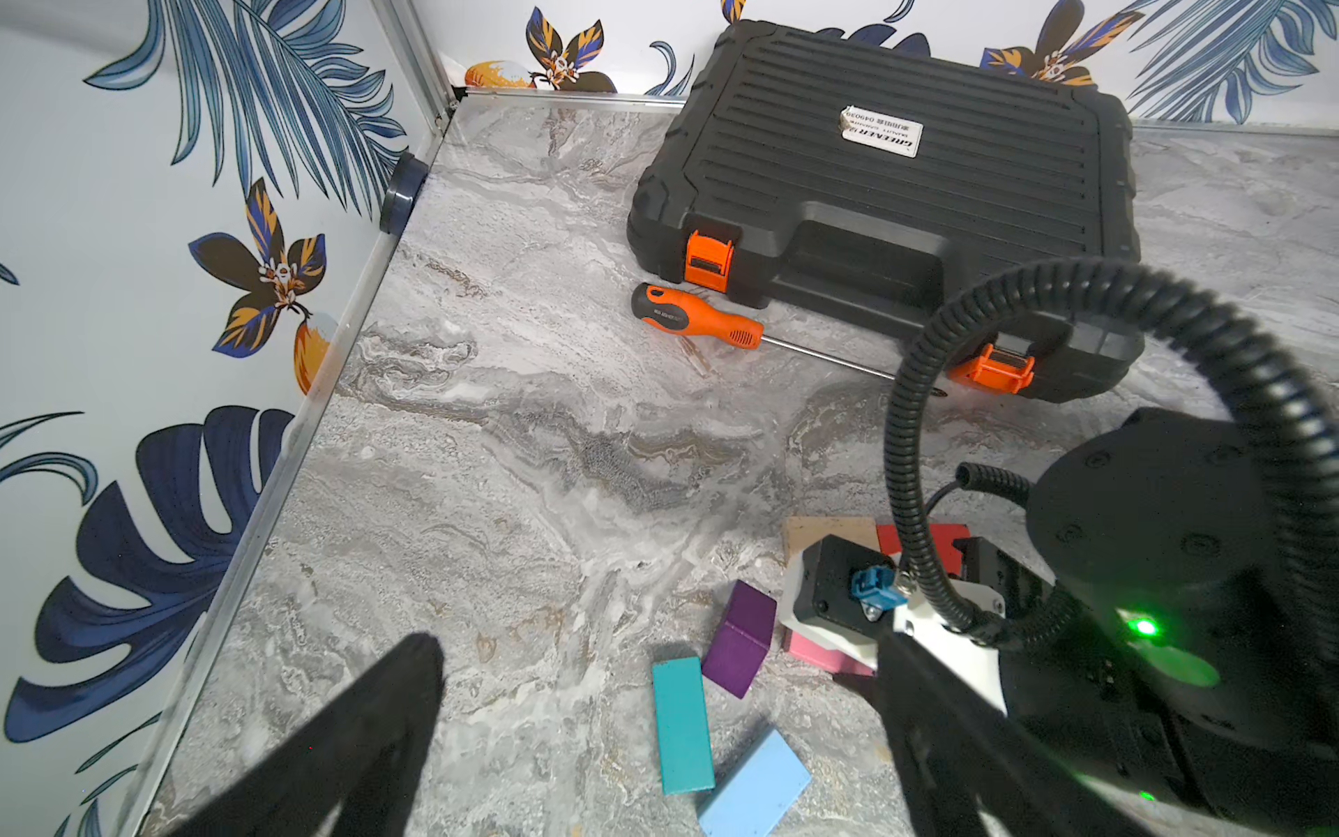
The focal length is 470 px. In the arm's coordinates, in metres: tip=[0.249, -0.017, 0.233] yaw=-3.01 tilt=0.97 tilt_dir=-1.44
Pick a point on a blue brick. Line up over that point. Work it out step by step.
Blue brick: at (676, 678)
Where the gripper would land: (659, 665)
Offset right in the picture ≈ 0.010 m
Offset up in the picture ≈ -0.006 m
Picture right, in the arm's axes = (cos(yaw), sin(yaw)) = (cos(-3.01), sin(-3.01)) = (-0.991, -0.131)
Picture up, in the arm's axes = (-sin(yaw), cos(yaw)) = (0.131, -0.991)
Move = offset right · picture right + offset up · picture up = 0.010 · (-0.991, -0.131) + (-0.006) · (0.131, -0.991) = (-0.011, 0.005) m
Goal = tip + move = (0.249, -0.017) + (-0.011, 0.005) = (0.238, -0.012) m
Distance to move = √((-0.011)² + 0.005²) = 0.012 m
Lined up before moving (within 0.02 m)? 0.012 < 0.02, so yes
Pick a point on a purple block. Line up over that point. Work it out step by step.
Purple block: at (741, 643)
Where the gripper would land: (659, 665)
Offset right in the picture ≈ 0.049 m
Offset up in the picture ≈ 0.011 m
Picture right, in the arm's axes = (cos(yaw), sin(yaw)) = (cos(-3.01), sin(-3.01)) = (-0.991, -0.131)
Picture up, in the arm's axes = (-sin(yaw), cos(yaw)) = (0.131, -0.991)
Move = offset right · picture right + offset up · picture up = 0.049 · (-0.991, -0.131) + 0.011 · (0.131, -0.991) = (-0.047, -0.017) m
Goal = tip + move = (0.249, -0.017) + (-0.047, -0.017) = (0.202, -0.034) m
Distance to move = √((-0.047)² + (-0.017)²) = 0.050 m
Lined up before moving (within 0.02 m)? 0.050 ≥ 0.02, so no
